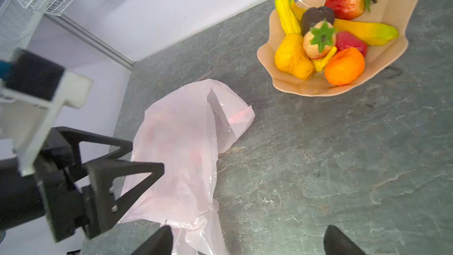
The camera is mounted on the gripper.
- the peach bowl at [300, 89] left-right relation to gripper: Right
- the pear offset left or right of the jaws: 8.0 centimetres to the right
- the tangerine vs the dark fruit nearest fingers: The tangerine
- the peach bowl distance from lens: 32.1 centimetres
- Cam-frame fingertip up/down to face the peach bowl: Up
